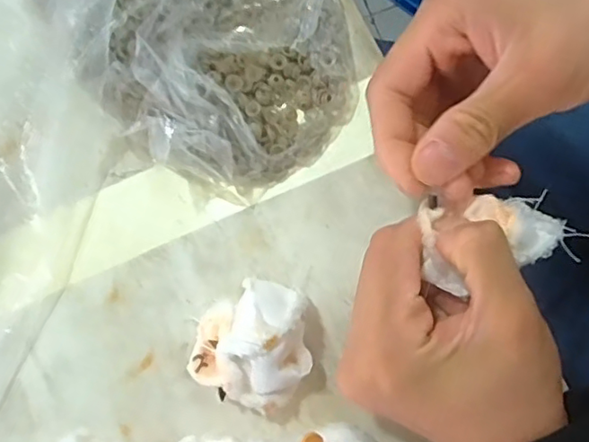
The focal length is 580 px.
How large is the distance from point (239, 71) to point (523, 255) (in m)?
0.184

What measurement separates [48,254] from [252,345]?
0.136 metres

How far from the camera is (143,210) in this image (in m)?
0.327

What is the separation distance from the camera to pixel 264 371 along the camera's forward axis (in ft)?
0.877

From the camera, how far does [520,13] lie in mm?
209

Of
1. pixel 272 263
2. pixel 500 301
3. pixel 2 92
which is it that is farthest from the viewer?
pixel 2 92

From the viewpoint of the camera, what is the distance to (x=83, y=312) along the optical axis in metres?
0.321

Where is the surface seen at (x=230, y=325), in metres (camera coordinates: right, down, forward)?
(-0.029, 0.048, 0.271)

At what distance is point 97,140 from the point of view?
34.1 cm

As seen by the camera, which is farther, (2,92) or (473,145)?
(2,92)

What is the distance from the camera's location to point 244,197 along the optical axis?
31.8cm

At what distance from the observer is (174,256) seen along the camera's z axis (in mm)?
320

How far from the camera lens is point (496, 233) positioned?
21.8cm

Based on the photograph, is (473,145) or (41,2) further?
(41,2)

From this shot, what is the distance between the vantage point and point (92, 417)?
308 millimetres

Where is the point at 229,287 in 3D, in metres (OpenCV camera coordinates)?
(-0.033, 0.034, 0.311)

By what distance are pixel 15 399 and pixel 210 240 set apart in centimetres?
12.8

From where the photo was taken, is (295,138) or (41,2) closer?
(295,138)

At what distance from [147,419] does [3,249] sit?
122 mm

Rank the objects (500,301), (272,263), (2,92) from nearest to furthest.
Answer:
(500,301) < (272,263) < (2,92)

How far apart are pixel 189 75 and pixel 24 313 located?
15.4cm

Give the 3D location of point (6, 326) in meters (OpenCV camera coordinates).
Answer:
(-0.151, 0.055, 0.323)

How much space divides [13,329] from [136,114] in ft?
0.428
